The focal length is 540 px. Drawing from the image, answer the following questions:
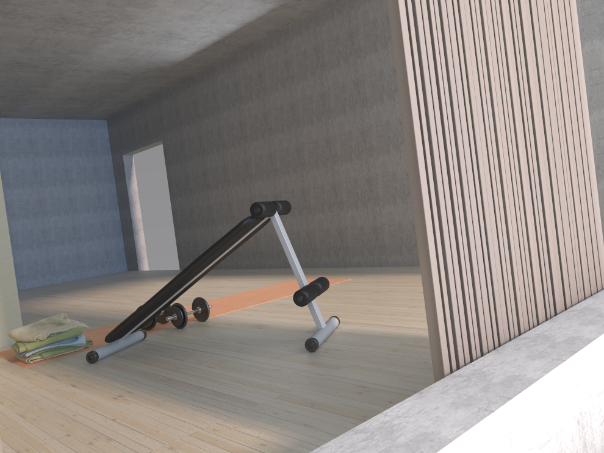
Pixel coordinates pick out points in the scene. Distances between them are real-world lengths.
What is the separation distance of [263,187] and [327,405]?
5.08 metres

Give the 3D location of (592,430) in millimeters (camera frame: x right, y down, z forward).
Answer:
(698, 492, 1298)

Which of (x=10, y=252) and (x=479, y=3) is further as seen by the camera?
(x=10, y=252)

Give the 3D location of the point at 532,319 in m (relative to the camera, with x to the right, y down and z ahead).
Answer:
(0.68, 0.27, 1.59)

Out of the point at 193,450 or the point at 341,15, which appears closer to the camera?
the point at 193,450

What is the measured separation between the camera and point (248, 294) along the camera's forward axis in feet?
15.8

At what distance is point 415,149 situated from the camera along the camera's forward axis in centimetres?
126

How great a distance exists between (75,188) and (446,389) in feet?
30.6

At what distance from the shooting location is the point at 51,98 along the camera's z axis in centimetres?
789

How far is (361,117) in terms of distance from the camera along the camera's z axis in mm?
5505

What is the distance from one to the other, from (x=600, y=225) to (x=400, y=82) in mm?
1170

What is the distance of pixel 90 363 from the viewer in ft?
9.63

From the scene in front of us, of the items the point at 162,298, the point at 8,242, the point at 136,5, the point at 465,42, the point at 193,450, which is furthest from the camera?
the point at 136,5

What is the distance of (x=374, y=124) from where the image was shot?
212 inches

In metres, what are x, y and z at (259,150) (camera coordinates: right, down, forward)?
(-0.53, -0.95, 6.76)

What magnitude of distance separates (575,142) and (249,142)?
17.5ft

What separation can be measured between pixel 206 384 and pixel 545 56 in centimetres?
179

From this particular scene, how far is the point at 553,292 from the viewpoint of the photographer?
1692 millimetres

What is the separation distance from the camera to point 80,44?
231 inches

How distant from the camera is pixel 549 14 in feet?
5.94

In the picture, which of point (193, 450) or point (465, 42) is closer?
point (465, 42)

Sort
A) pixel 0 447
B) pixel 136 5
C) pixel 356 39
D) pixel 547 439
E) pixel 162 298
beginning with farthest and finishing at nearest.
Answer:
pixel 356 39, pixel 136 5, pixel 162 298, pixel 547 439, pixel 0 447

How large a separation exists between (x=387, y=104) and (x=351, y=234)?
141 centimetres
